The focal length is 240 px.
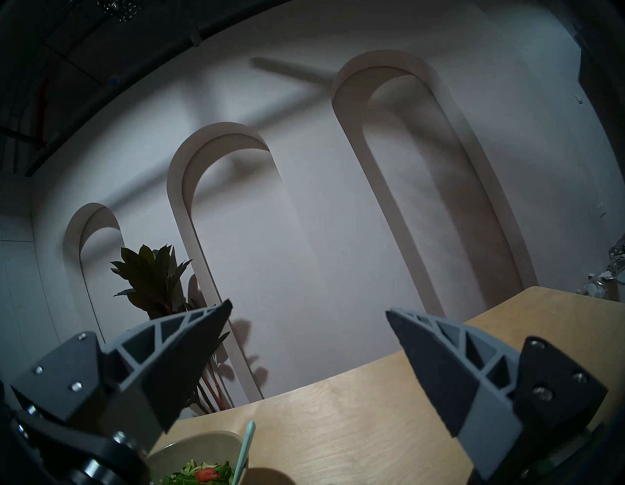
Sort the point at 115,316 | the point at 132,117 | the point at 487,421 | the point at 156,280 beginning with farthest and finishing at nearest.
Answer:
the point at 115,316 > the point at 132,117 > the point at 156,280 > the point at 487,421

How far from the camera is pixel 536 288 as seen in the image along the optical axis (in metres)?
0.47

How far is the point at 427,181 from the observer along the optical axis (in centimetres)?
163.3

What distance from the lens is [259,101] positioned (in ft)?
5.21

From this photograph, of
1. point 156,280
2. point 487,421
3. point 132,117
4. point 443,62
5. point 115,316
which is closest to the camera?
point 487,421

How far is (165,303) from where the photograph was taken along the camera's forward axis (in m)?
1.42

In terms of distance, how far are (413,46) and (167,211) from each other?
213.5 centimetres

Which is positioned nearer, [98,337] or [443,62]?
[443,62]

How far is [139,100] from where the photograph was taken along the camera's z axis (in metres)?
1.68

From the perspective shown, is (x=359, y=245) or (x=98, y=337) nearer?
(x=359, y=245)

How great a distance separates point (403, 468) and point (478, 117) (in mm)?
1915

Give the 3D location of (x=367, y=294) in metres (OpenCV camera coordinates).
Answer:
(0.346, 0.327, 1.482)

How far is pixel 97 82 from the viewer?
1.71 metres

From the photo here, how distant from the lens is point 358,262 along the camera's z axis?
4.885ft

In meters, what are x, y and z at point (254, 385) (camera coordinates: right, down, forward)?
(-0.420, 1.038, 1.642)

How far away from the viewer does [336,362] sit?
1.63m

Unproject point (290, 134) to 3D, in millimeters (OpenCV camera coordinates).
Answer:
(-143, -715, 1554)

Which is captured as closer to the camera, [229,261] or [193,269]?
[193,269]

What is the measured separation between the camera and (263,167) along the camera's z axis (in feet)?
5.73

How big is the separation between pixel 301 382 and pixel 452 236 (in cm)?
148.6

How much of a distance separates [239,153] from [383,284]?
140.4 centimetres

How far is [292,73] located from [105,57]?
199.9 centimetres

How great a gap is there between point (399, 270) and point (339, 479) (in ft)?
4.30
